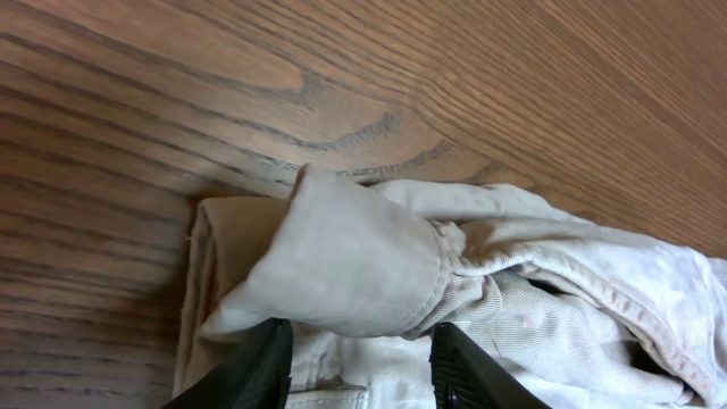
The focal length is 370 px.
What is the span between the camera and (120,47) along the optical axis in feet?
0.351

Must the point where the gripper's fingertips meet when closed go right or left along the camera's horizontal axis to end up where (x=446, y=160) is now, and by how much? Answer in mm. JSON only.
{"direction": "right", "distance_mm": 38}

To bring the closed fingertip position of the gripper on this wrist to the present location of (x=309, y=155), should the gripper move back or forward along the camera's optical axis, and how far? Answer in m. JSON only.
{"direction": "forward", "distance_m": 0.039}

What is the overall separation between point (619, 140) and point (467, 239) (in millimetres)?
151

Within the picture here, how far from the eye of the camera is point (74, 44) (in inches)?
4.02

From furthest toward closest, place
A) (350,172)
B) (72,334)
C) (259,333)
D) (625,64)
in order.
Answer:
1. (625,64)
2. (350,172)
3. (72,334)
4. (259,333)

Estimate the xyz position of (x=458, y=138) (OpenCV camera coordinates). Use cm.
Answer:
(4.2, -3.1, 16.8)

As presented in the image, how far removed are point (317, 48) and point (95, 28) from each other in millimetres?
68

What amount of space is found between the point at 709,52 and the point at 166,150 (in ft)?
1.274

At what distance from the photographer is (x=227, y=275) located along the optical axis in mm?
104

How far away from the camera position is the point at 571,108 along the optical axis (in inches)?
8.15

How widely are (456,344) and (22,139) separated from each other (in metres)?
0.121

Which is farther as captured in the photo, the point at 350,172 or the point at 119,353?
the point at 350,172

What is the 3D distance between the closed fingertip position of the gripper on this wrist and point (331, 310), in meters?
0.010

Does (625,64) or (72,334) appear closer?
(72,334)

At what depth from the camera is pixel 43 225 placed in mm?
99

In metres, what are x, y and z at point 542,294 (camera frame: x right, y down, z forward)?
(0.077, 0.038, 0.159)

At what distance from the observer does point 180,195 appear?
0.376 feet

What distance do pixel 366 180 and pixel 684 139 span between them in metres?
0.270

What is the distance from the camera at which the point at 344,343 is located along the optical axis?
12.8 centimetres

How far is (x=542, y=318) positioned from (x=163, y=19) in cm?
17.8

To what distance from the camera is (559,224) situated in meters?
0.178

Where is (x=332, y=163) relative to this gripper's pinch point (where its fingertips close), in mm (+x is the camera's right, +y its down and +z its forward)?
(-11, -50, 44)

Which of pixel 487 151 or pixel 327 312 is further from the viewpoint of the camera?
pixel 487 151

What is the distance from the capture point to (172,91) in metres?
0.113

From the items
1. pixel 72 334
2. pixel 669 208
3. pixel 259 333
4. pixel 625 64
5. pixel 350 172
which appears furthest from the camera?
pixel 669 208

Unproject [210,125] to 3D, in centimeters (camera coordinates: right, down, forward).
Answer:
(-5.0, -2.6, 11.9)
